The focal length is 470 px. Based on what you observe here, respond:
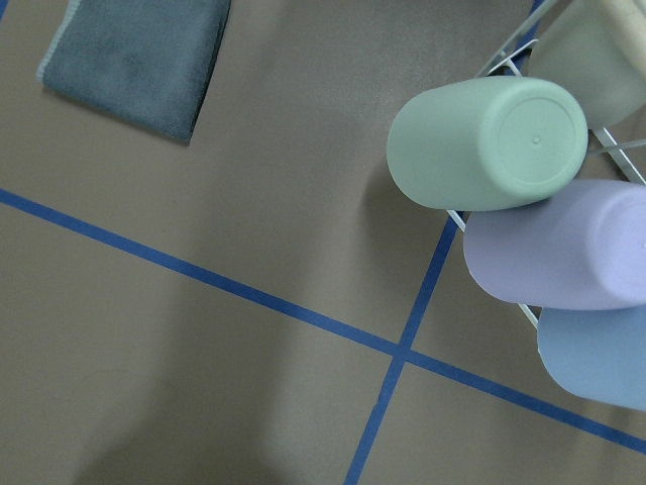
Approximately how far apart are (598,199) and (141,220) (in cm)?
31.2

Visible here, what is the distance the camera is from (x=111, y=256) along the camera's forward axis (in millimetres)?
371

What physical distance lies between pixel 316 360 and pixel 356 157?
163 millimetres

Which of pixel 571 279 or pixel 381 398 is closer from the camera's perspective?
pixel 571 279

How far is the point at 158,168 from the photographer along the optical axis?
14.54 inches

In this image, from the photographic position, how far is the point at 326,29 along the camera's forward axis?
14.39 inches

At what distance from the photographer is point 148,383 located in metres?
0.370

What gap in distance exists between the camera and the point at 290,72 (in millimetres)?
367

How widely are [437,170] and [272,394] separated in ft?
0.741

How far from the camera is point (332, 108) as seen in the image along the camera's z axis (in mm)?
366

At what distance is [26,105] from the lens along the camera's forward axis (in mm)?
372

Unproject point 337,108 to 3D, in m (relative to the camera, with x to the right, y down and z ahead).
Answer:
(0.011, -0.104, 0.366)

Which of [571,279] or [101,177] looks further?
[101,177]

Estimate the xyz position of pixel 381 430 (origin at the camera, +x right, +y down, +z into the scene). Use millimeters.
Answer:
(45, 149, 366)

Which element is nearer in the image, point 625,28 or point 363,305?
point 625,28

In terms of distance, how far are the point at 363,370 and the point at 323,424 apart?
5.4 centimetres

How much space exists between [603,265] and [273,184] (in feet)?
0.776

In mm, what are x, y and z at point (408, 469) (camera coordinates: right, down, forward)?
(67, 179, 365)

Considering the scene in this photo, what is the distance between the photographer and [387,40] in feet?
1.196

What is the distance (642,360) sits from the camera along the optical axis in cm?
22.5

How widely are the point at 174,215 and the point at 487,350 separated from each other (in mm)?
268
